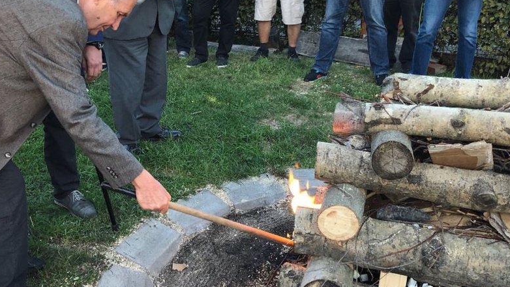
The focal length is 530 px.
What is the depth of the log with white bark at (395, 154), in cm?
251.6
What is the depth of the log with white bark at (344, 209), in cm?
252.3
